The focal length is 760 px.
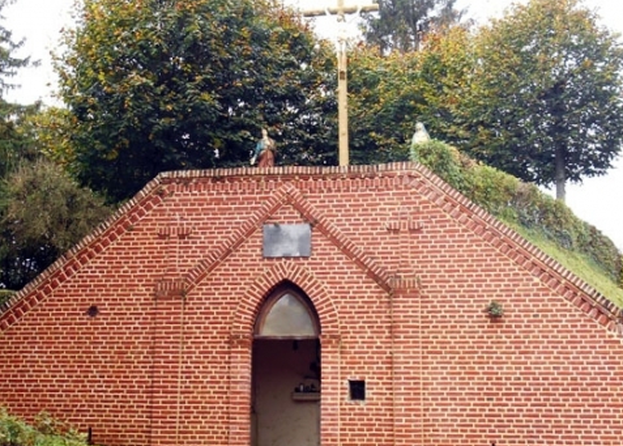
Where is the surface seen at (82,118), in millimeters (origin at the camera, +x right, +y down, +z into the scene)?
(-7658, -3490, 25809)

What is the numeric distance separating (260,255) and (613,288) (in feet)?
52.6

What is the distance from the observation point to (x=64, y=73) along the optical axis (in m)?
26.9

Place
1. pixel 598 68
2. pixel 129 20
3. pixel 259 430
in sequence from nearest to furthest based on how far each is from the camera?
pixel 259 430
pixel 129 20
pixel 598 68

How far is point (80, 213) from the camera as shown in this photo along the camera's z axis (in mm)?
30137

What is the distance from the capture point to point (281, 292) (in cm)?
1407

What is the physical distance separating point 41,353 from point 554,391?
9.17 meters

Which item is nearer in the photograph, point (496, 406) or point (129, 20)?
point (496, 406)

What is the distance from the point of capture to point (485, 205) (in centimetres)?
2137

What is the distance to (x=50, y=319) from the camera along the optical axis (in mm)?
14136

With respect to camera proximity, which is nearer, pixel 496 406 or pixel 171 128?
pixel 496 406

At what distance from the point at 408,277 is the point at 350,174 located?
2.20 m

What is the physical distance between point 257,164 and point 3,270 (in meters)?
19.4

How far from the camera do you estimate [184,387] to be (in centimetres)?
1362

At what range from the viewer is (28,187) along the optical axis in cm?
3022

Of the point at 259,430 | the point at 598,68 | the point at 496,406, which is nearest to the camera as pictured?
the point at 496,406

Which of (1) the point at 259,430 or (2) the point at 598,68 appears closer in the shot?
(1) the point at 259,430

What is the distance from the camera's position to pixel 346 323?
1351 centimetres

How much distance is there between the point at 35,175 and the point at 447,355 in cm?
2220

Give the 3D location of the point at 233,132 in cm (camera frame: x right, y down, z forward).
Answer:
(-259, -297, 2543)

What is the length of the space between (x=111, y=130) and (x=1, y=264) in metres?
9.96

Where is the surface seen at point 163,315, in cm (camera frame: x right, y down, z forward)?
(-271, 170, 1394)

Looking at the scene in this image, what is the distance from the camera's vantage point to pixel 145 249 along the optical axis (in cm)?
1431
